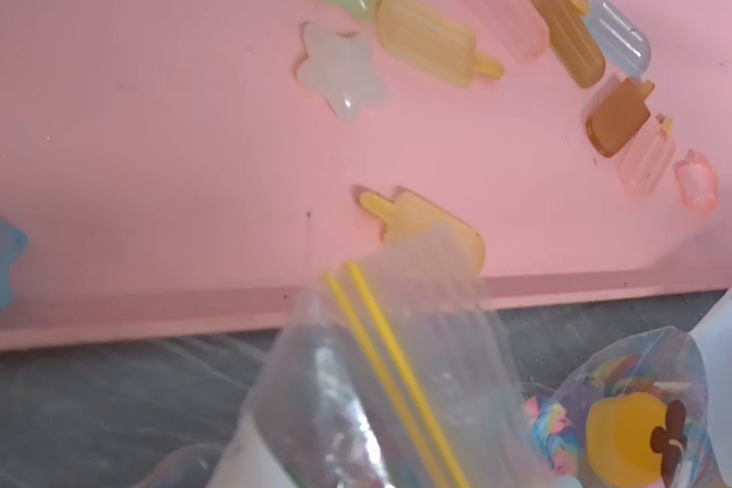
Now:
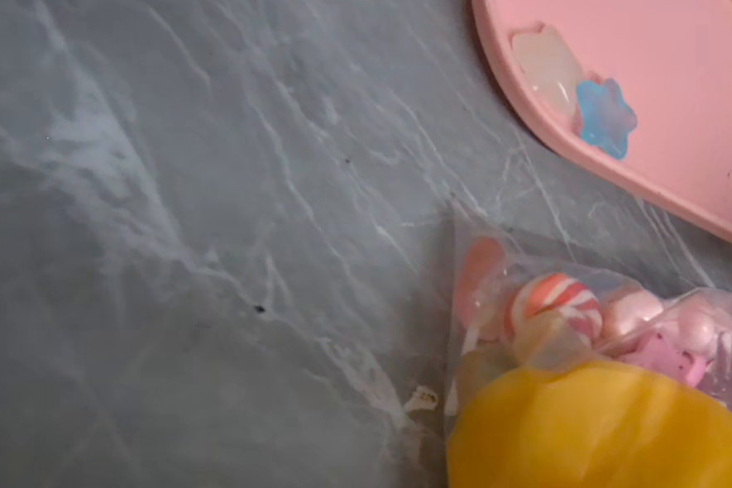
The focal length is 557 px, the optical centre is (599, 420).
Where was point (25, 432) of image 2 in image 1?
out of view
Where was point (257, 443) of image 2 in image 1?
out of view
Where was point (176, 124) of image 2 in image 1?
out of view
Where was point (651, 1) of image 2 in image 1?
[30, 6]
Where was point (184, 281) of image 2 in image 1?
out of view
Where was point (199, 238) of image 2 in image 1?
out of view
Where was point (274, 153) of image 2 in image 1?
out of view
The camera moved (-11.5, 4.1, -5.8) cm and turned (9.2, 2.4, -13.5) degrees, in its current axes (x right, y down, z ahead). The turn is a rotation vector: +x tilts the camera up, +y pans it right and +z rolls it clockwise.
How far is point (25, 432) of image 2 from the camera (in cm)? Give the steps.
Same point in image 1: out of view, so can't triangulate
Depth by eye ≈ 8.8 cm
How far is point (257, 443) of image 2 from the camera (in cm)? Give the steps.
Same point in image 1: out of view, so can't triangulate
Depth by eye ≈ 10.8 cm
